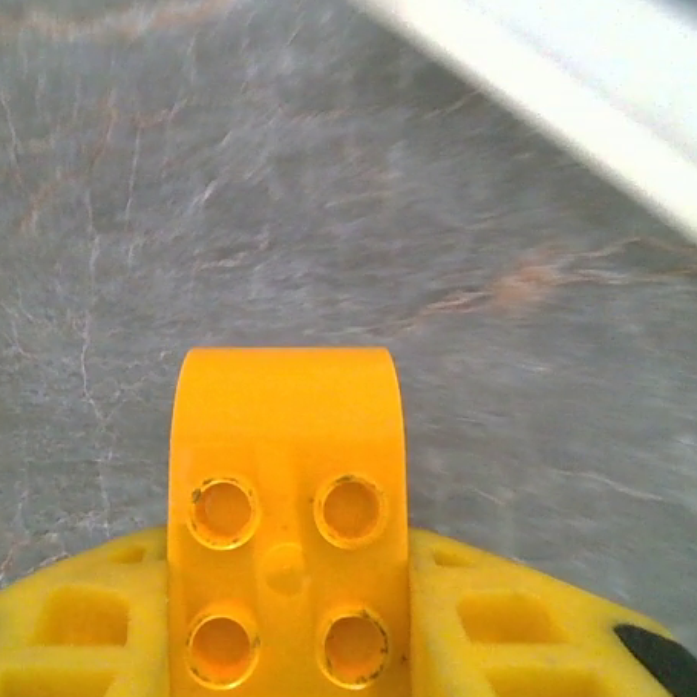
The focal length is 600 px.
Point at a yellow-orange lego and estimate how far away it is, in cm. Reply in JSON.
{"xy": [288, 604], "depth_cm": 7.3}
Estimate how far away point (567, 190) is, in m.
0.148
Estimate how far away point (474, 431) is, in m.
0.139
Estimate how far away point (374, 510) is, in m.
0.075
